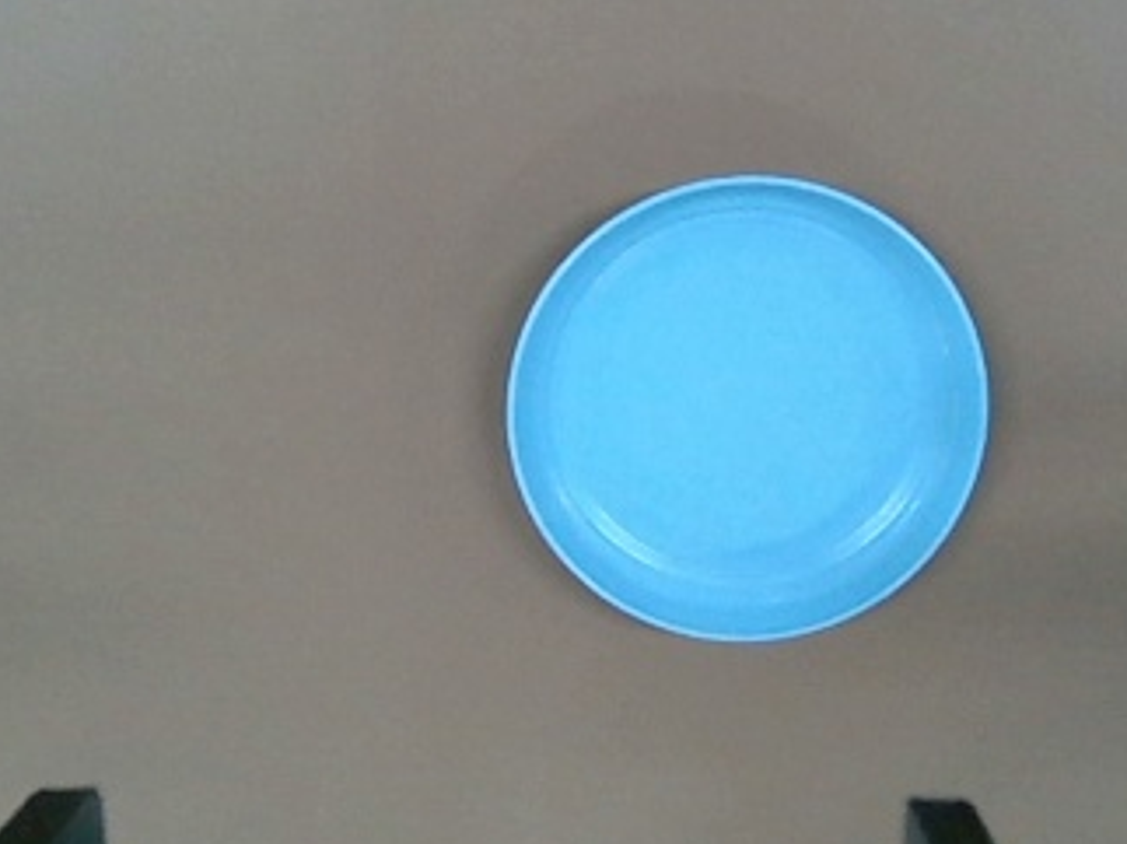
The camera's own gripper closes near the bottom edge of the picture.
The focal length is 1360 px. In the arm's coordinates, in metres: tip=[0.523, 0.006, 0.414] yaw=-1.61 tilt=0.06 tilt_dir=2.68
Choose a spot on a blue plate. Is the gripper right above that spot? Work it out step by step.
Blue plate: pixel (743, 404)
Spot straight below the gripper: (597, 311)
Error right in the picture ~ 0.063 m
Error up in the picture ~ -0.042 m
Picture right, in the arm's axes = (cos(yaw), sin(yaw)) = (cos(-1.61), sin(-1.61)) = (-0.039, -0.999)
Picture up, in the arm's axes = (-sin(yaw), cos(yaw)) = (0.999, -0.039)
Move = error right * picture right + error up * picture up = 0.063 * (-0.039, -0.999) + (-0.042) * (0.999, -0.039) = (-0.044, -0.061) m
Goal = tip + move = (0.523, 0.006) + (-0.044, -0.061) = (0.479, -0.055) m
Distance to move = sqrt((-0.044)**2 + (-0.061)**2) = 0.075 m
Lined up (within 0.02 m)? 0.075 >= 0.02, so no
